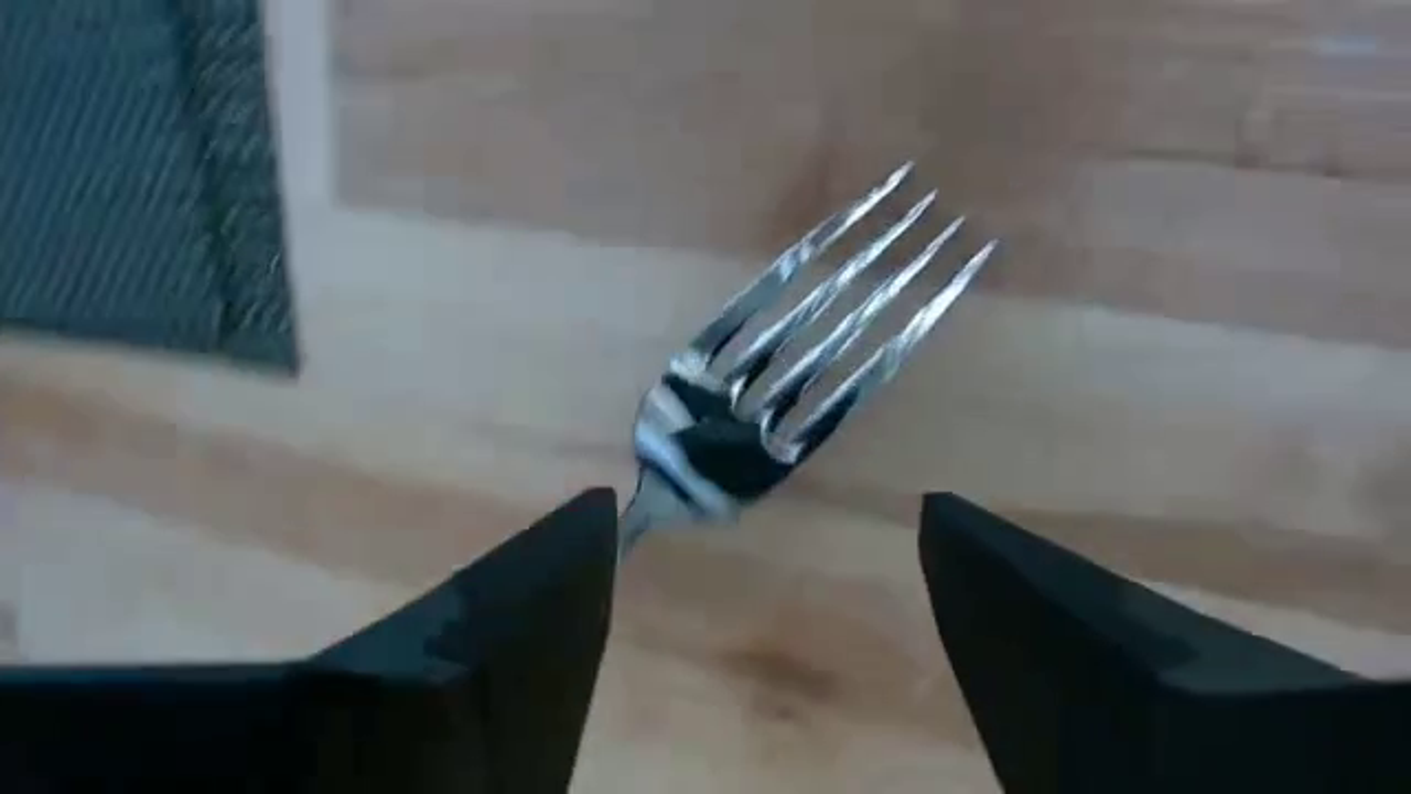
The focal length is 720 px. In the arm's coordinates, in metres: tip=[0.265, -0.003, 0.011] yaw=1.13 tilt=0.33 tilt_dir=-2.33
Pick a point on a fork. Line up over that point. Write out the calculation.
Fork: at (803, 367)
Going straight down, the gripper lands at: (803, 471)
Offset right in the picture: about -0.001 m
Offset up in the picture: about 0.019 m
Picture right, in the arm's axes = (cos(yaw), sin(yaw)) = (cos(1.13), sin(1.13)) = (0.427, 0.904)
Picture up, in the arm's axes = (-sin(yaw), cos(yaw)) = (-0.904, 0.427)
Move = offset right * picture right + offset up * picture up = -0.001 * (0.427, 0.904) + 0.019 * (-0.904, 0.427) = (-0.018, 0.007) m
New position = tip + move = (0.265, -0.003) + (-0.018, 0.007) = (0.247, 0.004) m
Length of the move = sqrt((-0.018)^2 + 0.007^2) = 0.019 m
Lined up to begin with (within 0.02 m)? 0.019 < 0.02, so yes
